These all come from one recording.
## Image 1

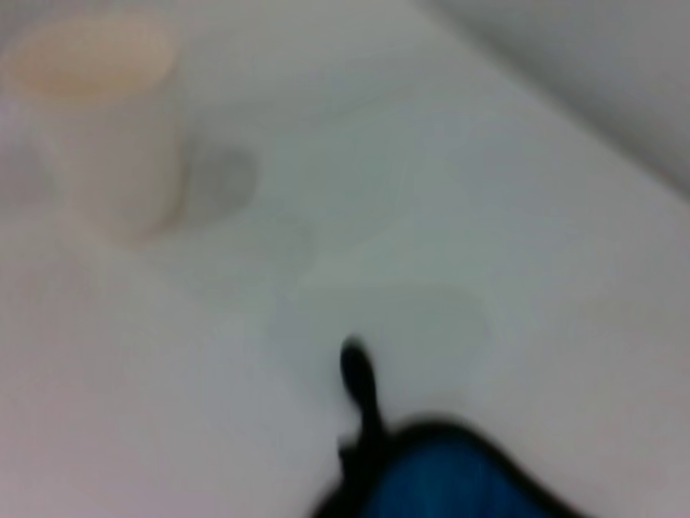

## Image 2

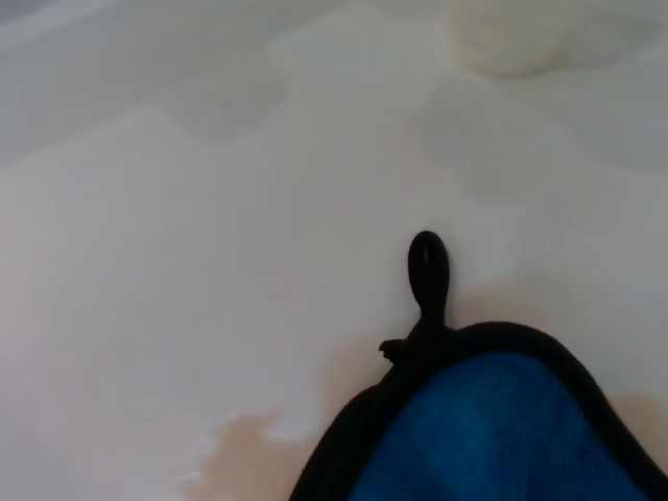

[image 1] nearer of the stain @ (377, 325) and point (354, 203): the stain @ (377, 325)
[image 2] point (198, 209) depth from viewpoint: 0.238 metres
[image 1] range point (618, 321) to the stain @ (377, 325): 0.102 metres
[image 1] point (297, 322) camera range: 0.282 metres
